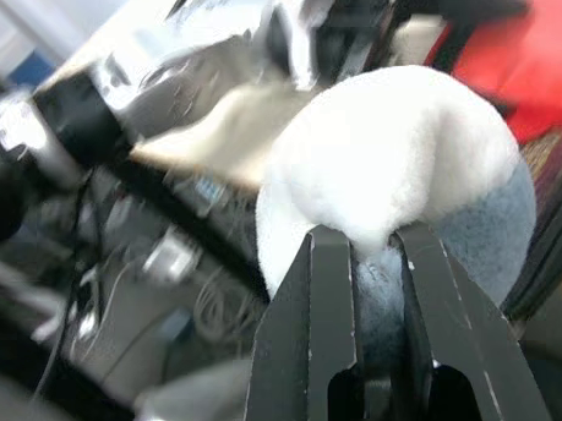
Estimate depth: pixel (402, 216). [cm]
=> around 8.6 cm
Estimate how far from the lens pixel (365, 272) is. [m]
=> around 0.084 m
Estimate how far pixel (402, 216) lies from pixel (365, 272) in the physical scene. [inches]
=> around 0.5 in
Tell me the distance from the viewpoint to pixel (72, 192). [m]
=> around 0.306 m
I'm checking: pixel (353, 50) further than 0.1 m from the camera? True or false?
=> true
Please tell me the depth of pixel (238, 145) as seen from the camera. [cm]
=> around 35.9 cm
